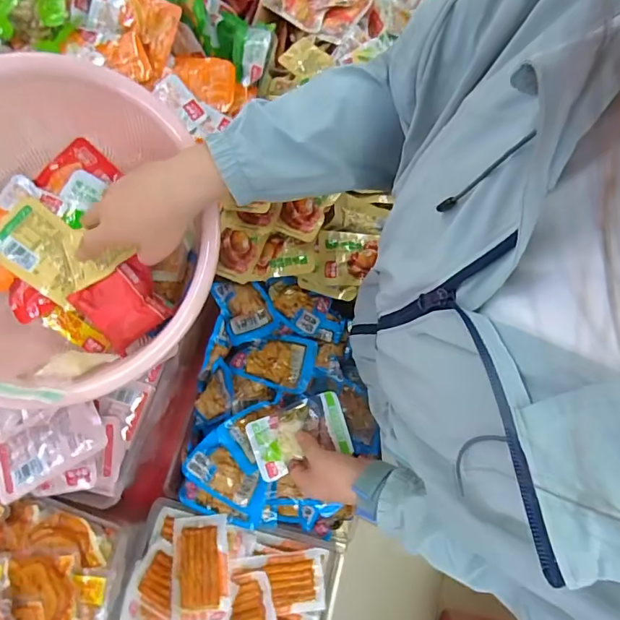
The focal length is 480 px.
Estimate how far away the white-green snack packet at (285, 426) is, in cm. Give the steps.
Opposite edges: (251, 452), (345, 419)
True size ≈ 12.0 cm
Size in the image = √((345 - 251)² + (452 - 419)²) = 100 px
Distance = focal length · true size / size in the image = 480 · 12.0 / 100 = 57.6 cm
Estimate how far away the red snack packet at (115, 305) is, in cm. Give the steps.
Opposite edges: (82, 317), (150, 271)
True size ≈ 8.5 cm
Size in the image = √((150 - 82)² + (317 - 271)²) = 82 px
Distance = focal length · true size / size in the image = 480 · 8.5 / 82 = 49.8 cm
